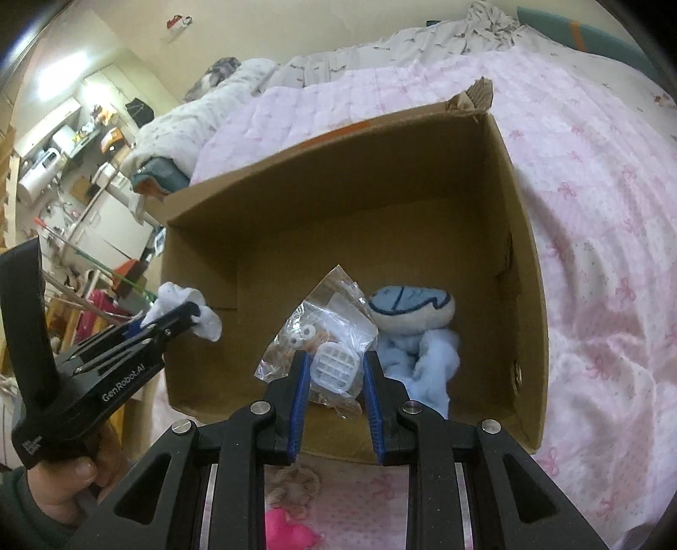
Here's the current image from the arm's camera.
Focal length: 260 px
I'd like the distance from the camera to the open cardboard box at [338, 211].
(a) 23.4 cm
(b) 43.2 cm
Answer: a
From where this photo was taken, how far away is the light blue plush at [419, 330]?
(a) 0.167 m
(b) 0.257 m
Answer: a
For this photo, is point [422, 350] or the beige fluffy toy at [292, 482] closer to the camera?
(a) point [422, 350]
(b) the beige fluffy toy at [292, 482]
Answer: a
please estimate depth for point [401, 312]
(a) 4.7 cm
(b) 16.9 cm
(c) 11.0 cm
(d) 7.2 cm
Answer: b
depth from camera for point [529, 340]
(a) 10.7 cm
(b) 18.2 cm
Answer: a
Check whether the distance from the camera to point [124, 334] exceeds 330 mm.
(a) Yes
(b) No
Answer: b
